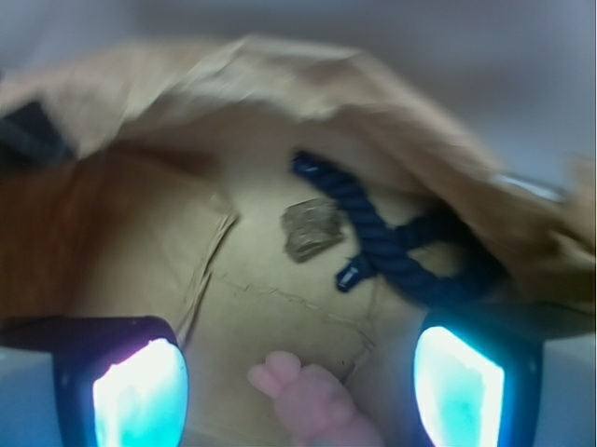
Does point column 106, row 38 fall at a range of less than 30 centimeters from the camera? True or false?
True.
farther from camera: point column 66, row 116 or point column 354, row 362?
Point column 354, row 362 lies farther out.
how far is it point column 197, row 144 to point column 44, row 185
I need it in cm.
Close to 9.1 centimeters.
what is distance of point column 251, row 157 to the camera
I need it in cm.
I'd estimate 18.7 centimeters.
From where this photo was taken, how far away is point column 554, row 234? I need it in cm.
Around 9.3 centimeters.
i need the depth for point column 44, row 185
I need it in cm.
I'd say 16.8 centimeters.
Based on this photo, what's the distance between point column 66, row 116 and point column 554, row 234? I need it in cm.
Straight line: 16.3 centimeters.
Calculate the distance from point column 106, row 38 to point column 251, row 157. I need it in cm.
It comes to 13.4 centimeters.
